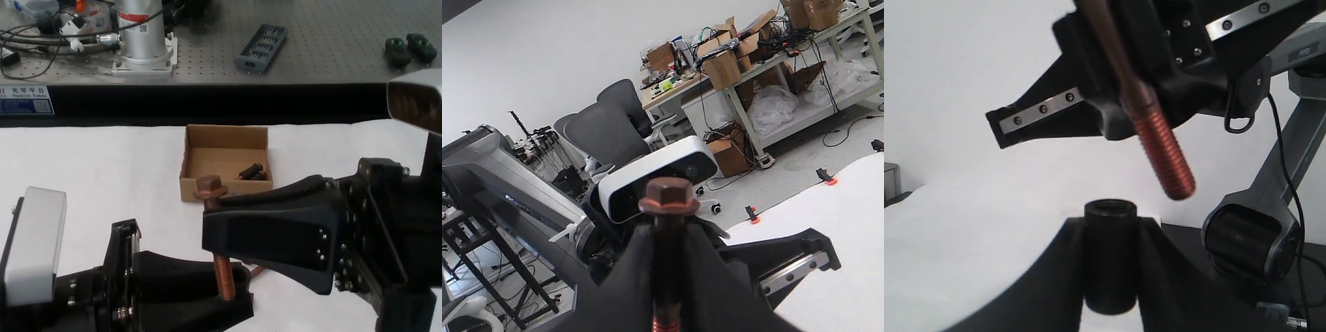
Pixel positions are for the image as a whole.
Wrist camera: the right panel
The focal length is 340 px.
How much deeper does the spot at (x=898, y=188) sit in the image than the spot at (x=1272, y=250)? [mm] Around 457 millimeters.
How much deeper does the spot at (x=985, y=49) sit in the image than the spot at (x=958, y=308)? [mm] Around 270 millimeters.
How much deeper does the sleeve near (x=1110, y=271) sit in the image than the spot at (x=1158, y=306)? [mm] Around 27 millimeters.
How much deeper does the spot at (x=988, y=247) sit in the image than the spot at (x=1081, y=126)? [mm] Around 424 millimeters.
